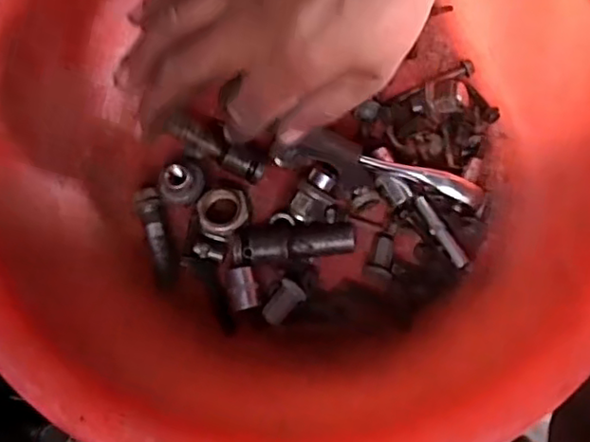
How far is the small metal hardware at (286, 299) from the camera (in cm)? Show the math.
Edge pixels: (297, 283), (269, 325)
Real size ~ 3.1 cm
Size in the image = sqrt((297 - 269)**2 + (325 - 283)**2) = 50 px
Focal length ~ 620 px
Distance = focal length * real size / size in the image = 620 * 3.1 / 50 = 38.4 cm
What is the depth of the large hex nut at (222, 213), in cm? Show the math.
Edge pixels: (196, 213), (249, 213)
Real size ~ 3.4 cm
Size in the image = 249 - 196 = 53 px
Distance = focal length * real size / size in the image = 620 * 3.4 / 53 = 39.8 cm
